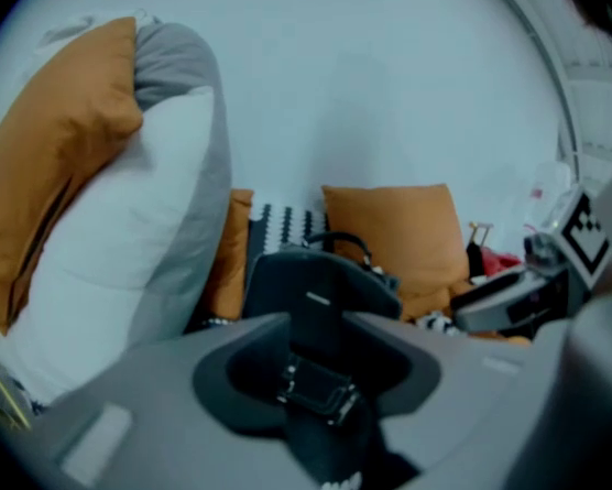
camera-nearest of the surface at (469, 241) and the surface at (328, 145): surface at (328, 145)
which nearer the surface at (430, 111) vs the surface at (313, 313): surface at (313, 313)
the surface at (430, 308) camera depth (metres): 0.48
the surface at (454, 140) depth from viewpoint (metres): 0.45
